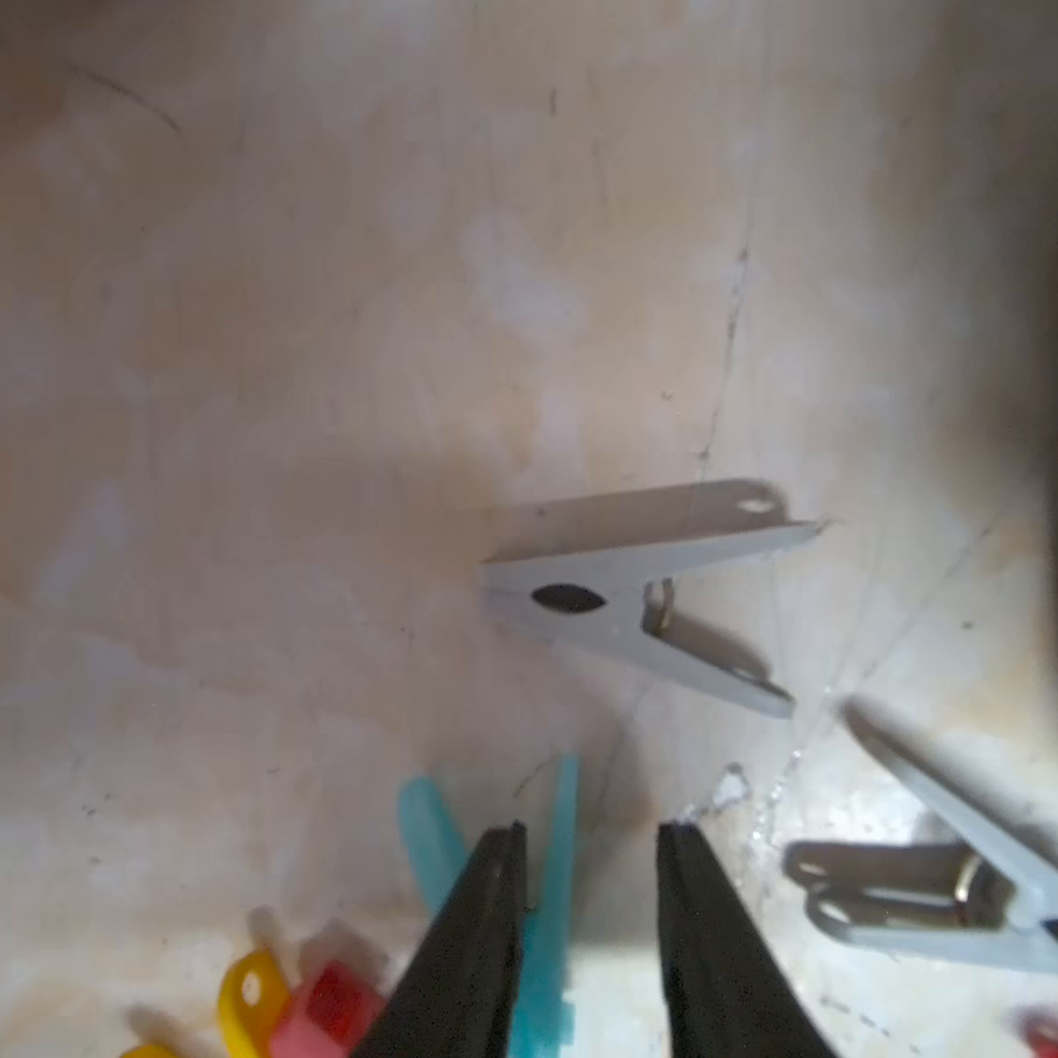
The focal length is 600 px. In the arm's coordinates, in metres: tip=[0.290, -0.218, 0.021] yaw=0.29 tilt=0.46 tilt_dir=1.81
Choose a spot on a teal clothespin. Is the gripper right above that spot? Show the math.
Teal clothespin: pixel (546, 914)
Going straight down, the gripper lands at: (582, 821)
Gap right in the picture: about -0.007 m
Gap up in the picture: about -0.014 m
Picture right, in the arm's axes = (cos(yaw), sin(yaw)) = (cos(0.29), sin(0.29)) = (0.958, 0.286)
Picture up, in the arm's axes = (-sin(yaw), cos(yaw)) = (-0.286, 0.958)
Move = gap right * picture right + gap up * picture up = -0.007 * (0.958, 0.286) + (-0.014) * (-0.286, 0.958) = (-0.003, -0.015) m
Target = tip + move = (0.290, -0.218) + (-0.003, -0.015) = (0.287, -0.233) m
Length of the move = sqrt((-0.003)^2 + (-0.015)^2) = 0.015 m
Lined up (within 0.02 m)? 0.015 < 0.02, so yes
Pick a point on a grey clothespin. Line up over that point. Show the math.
Grey clothespin: pixel (637, 597)
Going straight down, the gripper lands at: (582, 821)
Gap right in the picture: about 0.009 m
Gap up in the picture: about 0.039 m
Picture right, in the arm's axes = (cos(yaw), sin(yaw)) = (cos(0.29), sin(0.29)) = (0.958, 0.286)
Picture up, in the arm's axes = (-sin(yaw), cos(yaw)) = (-0.286, 0.958)
Move = gap right * picture right + gap up * picture up = 0.009 * (0.958, 0.286) + 0.039 * (-0.286, 0.958) = (-0.003, 0.040) m
Target = tip + move = (0.290, -0.218) + (-0.003, 0.040) = (0.287, -0.178) m
Length of the move = sqrt((-0.003)^2 + 0.040^2) = 0.040 m
Lined up before moving (within 0.02 m)? 0.040 >= 0.02, so no
